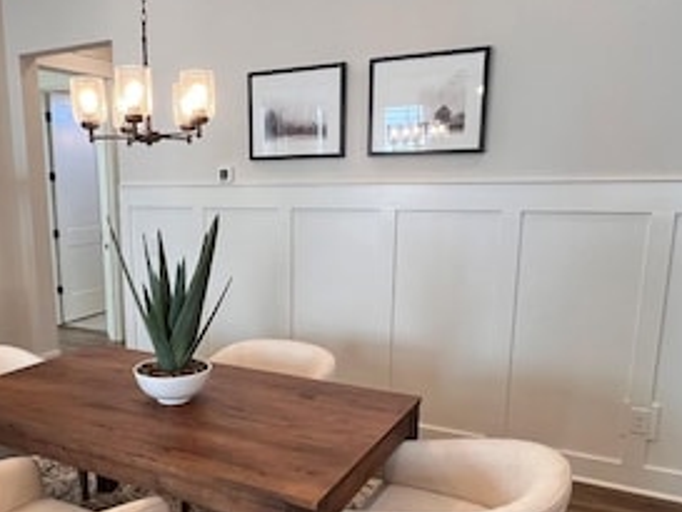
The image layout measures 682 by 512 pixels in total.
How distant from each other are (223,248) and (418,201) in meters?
1.16

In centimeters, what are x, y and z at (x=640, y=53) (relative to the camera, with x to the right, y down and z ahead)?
(113, -76, 291)

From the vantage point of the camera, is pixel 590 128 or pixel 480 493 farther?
pixel 590 128

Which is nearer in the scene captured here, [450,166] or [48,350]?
[450,166]

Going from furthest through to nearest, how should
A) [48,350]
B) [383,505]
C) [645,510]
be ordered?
[48,350], [645,510], [383,505]

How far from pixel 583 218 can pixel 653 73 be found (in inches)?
23.4

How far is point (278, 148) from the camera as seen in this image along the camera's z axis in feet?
11.6

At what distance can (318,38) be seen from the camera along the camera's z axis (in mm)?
3435

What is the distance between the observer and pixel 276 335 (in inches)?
144

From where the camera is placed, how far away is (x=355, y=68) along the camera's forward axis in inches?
132

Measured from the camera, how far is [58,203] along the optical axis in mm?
5610

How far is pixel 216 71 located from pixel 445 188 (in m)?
1.44

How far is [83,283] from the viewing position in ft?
19.5

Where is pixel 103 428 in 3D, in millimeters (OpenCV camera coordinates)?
(-691, 500, 1764)

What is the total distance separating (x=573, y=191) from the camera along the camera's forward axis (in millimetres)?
3016

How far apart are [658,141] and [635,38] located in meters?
0.41

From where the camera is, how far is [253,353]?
2643 millimetres

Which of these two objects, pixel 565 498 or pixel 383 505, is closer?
pixel 565 498

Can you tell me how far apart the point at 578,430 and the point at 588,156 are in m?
1.20

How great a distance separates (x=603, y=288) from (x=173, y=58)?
255 centimetres

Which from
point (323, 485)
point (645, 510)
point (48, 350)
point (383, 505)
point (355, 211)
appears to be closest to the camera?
point (323, 485)

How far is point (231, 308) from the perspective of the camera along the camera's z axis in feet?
12.4

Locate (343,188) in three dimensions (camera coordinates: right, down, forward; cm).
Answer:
(-2, -32, 342)
